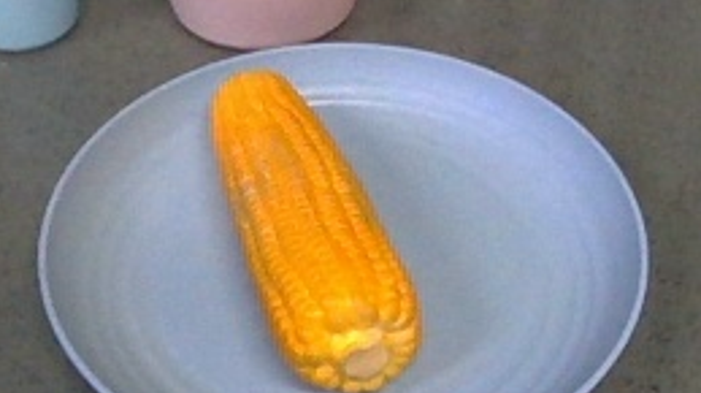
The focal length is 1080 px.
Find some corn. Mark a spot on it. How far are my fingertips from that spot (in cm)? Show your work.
Where the fingertips would meet: at (399, 296), depth: about 10.0 cm
Corn: at (334, 285), depth: about 35.0 cm
Ahead = object depth - fingertip depth = 35.0 - 10.0 = 25.0 cm
Right of the fingertips: about -0.2 cm
Down from the fingertips: about 5.3 cm
Total distance = sqrt(ahead^2 + right^2 + down^2) = sqrt(25.0^2 + (-0.2)^2 + 5.3^2) = 25.6 cm
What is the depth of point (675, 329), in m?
0.396
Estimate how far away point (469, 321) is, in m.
0.392
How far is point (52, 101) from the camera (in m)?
0.518
